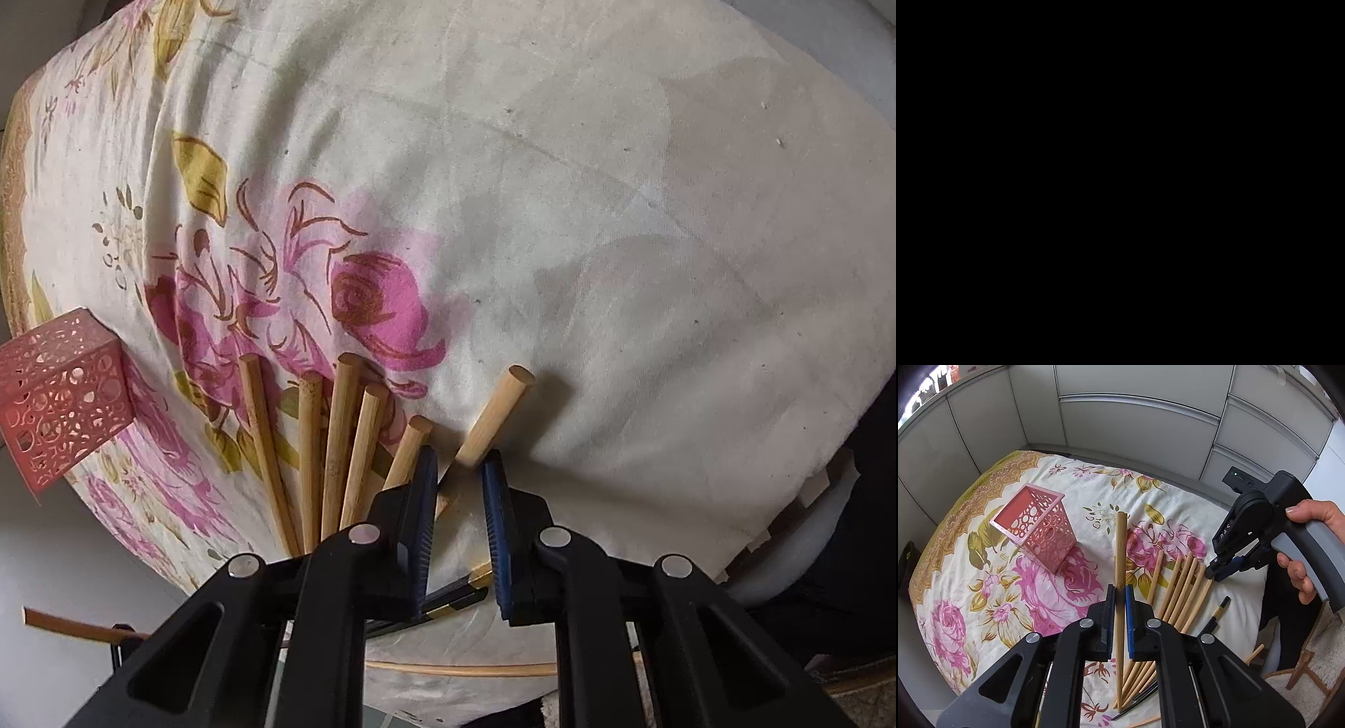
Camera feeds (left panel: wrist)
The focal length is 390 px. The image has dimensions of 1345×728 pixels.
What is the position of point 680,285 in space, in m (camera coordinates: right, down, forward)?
(0.057, -0.019, 0.083)

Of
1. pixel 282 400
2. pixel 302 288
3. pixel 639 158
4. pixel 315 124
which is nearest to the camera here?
pixel 639 158

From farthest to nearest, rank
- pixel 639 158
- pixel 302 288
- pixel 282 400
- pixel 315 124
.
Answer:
pixel 282 400 → pixel 302 288 → pixel 315 124 → pixel 639 158

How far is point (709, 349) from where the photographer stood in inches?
3.40

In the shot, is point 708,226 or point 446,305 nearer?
point 708,226

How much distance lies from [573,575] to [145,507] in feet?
1.307

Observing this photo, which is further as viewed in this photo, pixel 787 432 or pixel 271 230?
pixel 271 230

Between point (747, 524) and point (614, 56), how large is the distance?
15.1cm

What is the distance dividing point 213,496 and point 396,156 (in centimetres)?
22.1

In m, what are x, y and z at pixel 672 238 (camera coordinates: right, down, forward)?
(0.053, -0.030, 0.079)

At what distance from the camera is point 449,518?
141 millimetres

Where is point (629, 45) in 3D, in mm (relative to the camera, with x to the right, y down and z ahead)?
(41, -74, 62)

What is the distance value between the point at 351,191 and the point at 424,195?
0.022 meters

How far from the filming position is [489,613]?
16.4 cm

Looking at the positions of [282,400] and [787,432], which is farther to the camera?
[282,400]

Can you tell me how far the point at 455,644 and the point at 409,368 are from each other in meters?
0.180

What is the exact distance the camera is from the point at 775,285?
7.3 cm

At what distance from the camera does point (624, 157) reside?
0.075 metres

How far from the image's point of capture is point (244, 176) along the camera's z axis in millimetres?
108

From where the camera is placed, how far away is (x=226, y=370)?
0.487 feet

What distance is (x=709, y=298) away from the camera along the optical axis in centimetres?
8.1

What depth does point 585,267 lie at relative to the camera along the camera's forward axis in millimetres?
90

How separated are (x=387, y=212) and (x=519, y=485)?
0.093 m
